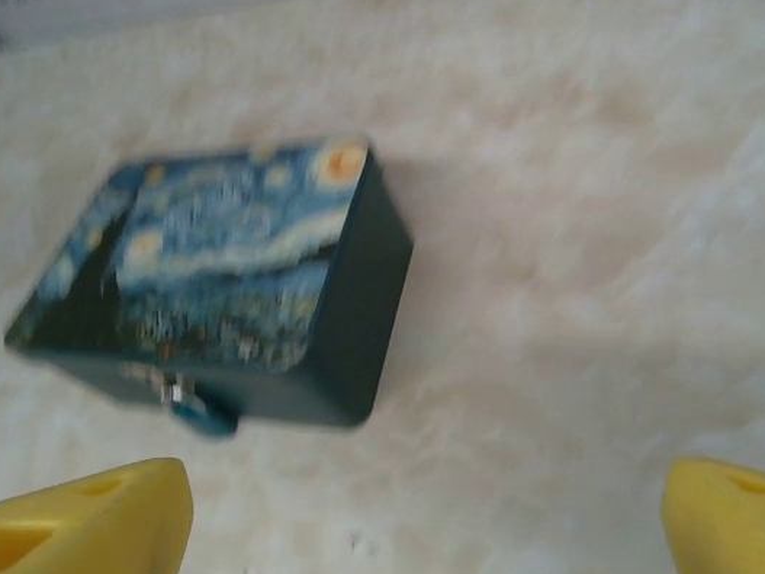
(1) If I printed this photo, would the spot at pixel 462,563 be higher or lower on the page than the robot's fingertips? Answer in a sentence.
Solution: The spot at pixel 462,563 is lower in the photo.
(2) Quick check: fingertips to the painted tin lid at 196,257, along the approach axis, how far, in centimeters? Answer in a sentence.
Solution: Moving straight along its axis, the tool tip reaches the level of the painted tin lid at 196,257 after 17.9 cm.
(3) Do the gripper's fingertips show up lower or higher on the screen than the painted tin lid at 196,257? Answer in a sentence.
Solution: In the picture, the gripper's fingertips appear lower than the painted tin lid at 196,257.
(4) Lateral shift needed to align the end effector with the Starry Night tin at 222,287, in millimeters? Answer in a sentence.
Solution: To line the gripper up with the Starry Night tin at 222,287, it needs to move 90 mm to the left.
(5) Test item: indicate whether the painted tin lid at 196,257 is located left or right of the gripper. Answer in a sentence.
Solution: With the gripper as reference, the painted tin lid at 196,257 sits to the left.
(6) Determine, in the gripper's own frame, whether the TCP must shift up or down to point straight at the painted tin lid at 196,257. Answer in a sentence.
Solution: To aim directly at the painted tin lid at 196,257, the end effector must shift, in its own frame, down.
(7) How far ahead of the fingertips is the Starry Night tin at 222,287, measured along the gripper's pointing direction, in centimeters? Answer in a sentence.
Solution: Ignoring sideways offset, the Starry Night tin at 222,287 is ahead of the fingertips along the tool axis by 15.8 cm.
